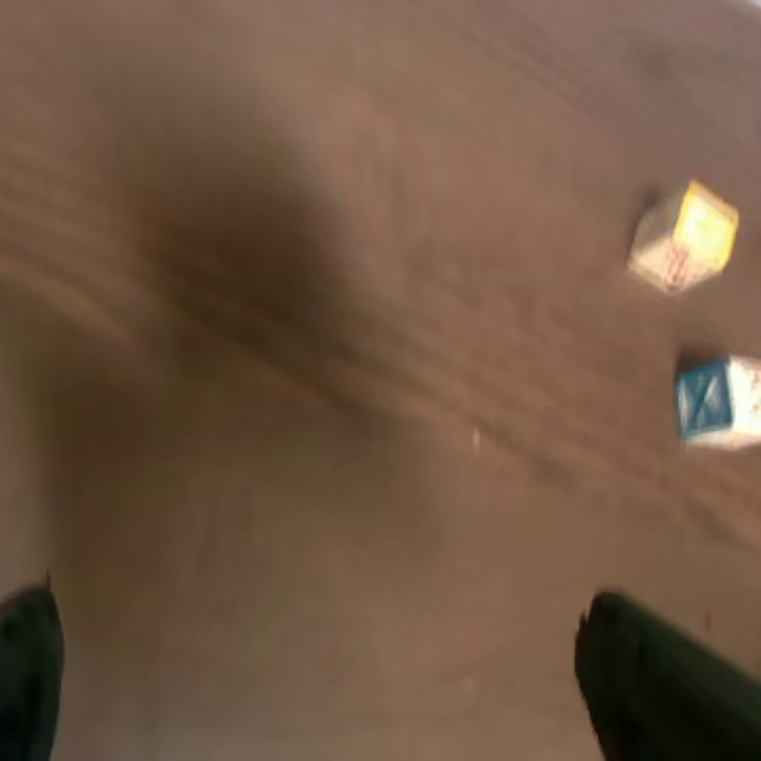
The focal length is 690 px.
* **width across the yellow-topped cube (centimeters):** 4
